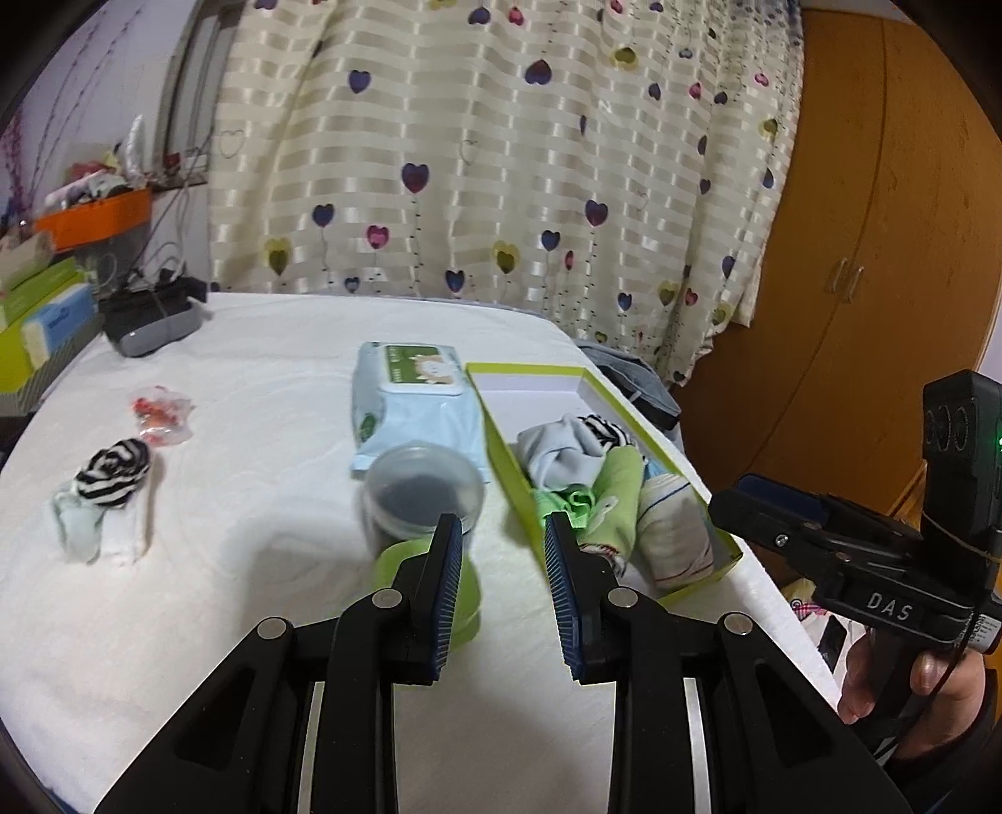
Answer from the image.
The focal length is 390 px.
Which half of a mirrored copy of this photo contains the white roll, left or right?
A. left
B. right
A

Suppose the white roll gets bumped leftward in the photo. Does that move it toward the centre?
A. no
B. yes
B

